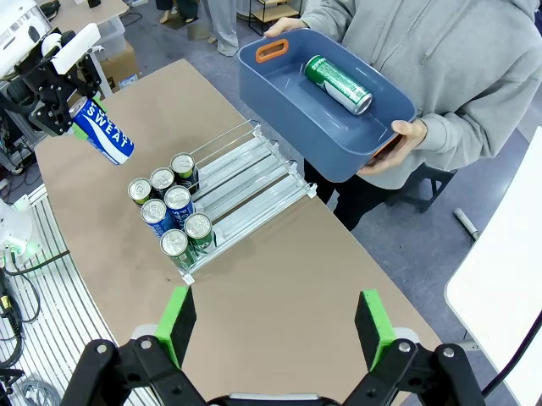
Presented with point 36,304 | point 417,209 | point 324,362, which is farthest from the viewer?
point 417,209

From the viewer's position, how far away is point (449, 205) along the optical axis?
73.20 inches

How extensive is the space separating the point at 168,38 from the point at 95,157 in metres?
2.02

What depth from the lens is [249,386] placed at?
0.57 metres

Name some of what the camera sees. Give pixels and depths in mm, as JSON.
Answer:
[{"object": "dispenser", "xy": [253, 181], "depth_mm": 756}, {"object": "green can", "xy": [340, 85], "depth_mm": 559}, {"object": "held can", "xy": [103, 131], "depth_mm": 428}]

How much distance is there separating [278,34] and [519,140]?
3.00 metres

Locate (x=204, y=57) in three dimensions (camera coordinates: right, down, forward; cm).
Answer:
(-51.6, -119.7, 214.7)

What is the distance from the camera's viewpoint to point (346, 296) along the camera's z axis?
66.3 cm

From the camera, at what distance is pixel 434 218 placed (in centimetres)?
181.0

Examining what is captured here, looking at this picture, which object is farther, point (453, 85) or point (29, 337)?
point (29, 337)

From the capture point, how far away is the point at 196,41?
2.22m

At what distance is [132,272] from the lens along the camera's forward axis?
25.43 inches

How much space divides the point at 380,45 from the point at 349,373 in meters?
0.70

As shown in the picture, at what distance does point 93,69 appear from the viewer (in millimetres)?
391

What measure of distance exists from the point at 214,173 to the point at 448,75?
580 mm

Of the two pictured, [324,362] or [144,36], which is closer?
[324,362]

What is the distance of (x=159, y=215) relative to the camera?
0.56m

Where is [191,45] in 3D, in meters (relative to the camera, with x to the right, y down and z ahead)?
(-0.646, -1.354, 2.199)
